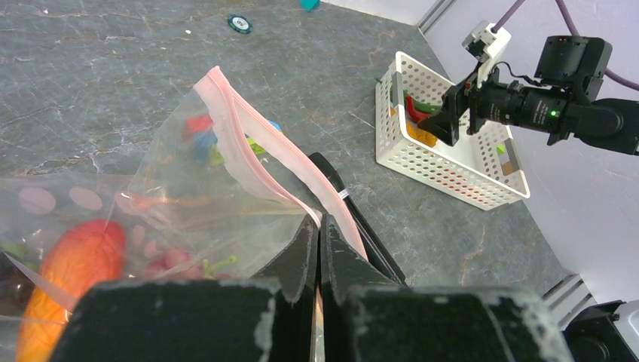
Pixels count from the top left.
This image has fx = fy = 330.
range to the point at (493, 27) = 42.2 cm
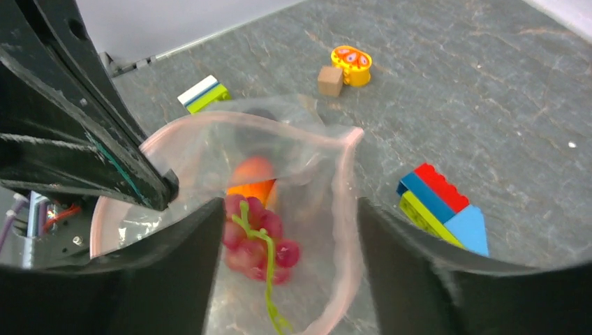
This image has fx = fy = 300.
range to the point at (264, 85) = 48.1 cm
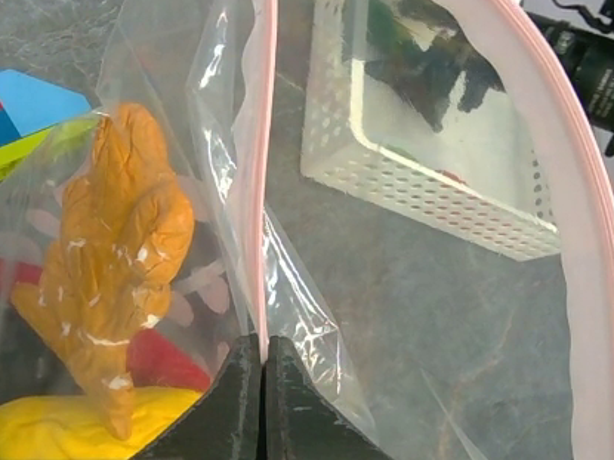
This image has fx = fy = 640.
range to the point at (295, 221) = 48.8 cm
